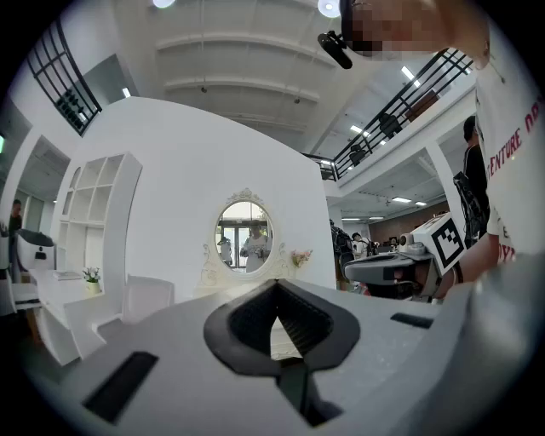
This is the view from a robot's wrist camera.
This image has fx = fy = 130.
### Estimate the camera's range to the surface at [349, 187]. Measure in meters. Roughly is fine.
3.49 meters

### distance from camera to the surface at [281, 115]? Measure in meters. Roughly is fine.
4.26 meters

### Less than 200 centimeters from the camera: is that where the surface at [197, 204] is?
Yep

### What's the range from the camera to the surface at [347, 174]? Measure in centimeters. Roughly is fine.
344 centimeters

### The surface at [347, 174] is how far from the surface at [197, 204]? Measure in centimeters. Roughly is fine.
392 centimeters

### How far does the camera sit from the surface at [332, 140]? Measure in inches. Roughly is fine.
179 inches

